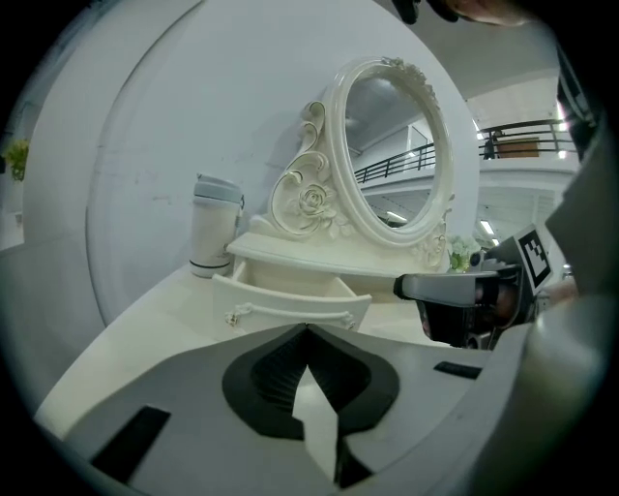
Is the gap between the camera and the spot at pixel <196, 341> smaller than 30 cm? yes
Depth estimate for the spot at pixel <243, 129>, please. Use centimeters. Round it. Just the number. 28
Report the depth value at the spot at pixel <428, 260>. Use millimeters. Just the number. 457
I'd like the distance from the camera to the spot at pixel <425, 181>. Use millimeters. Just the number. 2955
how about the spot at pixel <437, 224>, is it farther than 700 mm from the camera no
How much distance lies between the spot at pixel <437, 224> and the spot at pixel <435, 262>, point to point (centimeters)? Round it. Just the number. 15
